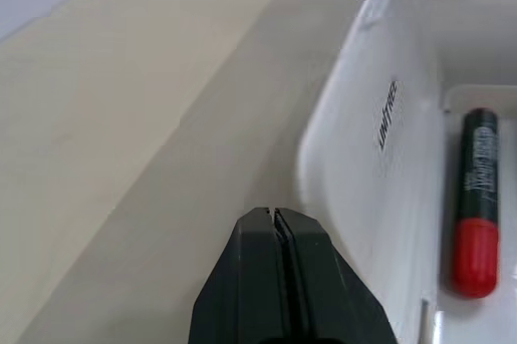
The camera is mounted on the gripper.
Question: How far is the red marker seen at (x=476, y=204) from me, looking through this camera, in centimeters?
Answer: 17.0 cm.

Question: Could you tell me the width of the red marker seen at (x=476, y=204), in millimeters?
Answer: 17 mm.

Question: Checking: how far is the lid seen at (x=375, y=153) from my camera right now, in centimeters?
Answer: 14.9 cm.

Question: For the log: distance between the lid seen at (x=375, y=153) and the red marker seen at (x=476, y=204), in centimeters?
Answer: 5.8 cm.

